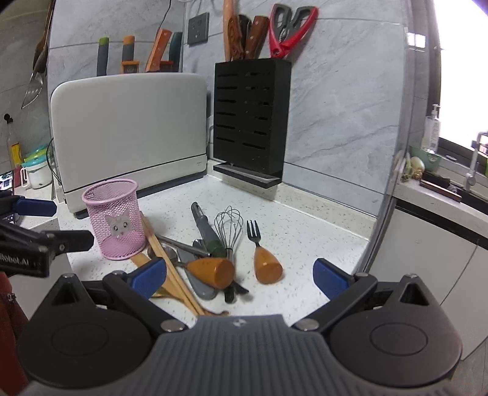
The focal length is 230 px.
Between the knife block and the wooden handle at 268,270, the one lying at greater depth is the knife block.
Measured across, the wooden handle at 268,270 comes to 3 cm.
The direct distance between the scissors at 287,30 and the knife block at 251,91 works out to 14 cm.
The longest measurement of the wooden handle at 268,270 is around 4 cm.
